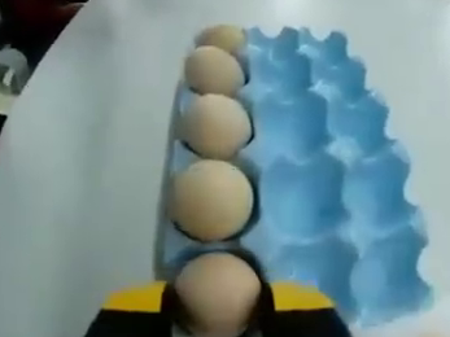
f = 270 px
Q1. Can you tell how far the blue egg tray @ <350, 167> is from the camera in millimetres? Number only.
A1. 143

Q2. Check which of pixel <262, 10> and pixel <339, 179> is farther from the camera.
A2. pixel <262, 10>

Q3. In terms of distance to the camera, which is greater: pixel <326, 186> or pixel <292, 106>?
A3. pixel <292, 106>

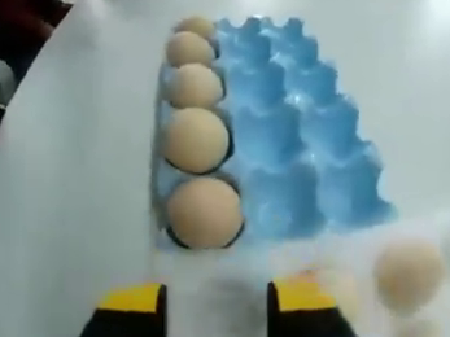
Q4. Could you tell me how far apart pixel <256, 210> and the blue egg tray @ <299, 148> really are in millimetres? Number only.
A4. 51

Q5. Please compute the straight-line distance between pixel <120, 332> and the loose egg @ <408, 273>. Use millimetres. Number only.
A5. 135

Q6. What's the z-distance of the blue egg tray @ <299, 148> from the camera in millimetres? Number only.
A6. 172

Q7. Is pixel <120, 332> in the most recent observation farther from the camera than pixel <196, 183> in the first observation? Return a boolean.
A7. False

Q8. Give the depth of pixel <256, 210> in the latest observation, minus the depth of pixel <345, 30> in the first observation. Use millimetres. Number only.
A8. -118

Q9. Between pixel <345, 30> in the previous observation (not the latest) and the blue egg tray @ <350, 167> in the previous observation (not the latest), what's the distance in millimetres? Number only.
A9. 222

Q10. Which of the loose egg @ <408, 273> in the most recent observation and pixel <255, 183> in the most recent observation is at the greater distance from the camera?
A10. pixel <255, 183> in the most recent observation

